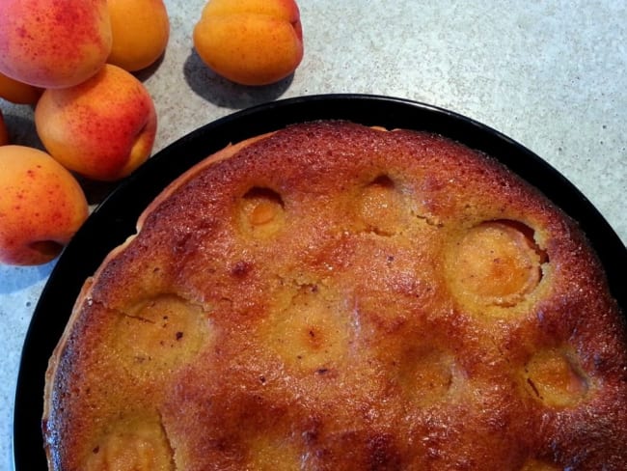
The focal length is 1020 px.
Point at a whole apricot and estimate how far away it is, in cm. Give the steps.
Location: (98, 124)
Opposite edges: (36, 127), (155, 121)
Size in the image = sqrt((155 - 36)**2 + (127 - 121)**2) = 119 px
Real size ~ 5.0 cm
Depth = focal length * real size / size in the image = 1020 * 5.0 / 119 = 42.9 cm
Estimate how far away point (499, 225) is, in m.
0.403
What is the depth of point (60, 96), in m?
0.425
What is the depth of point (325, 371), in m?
0.386
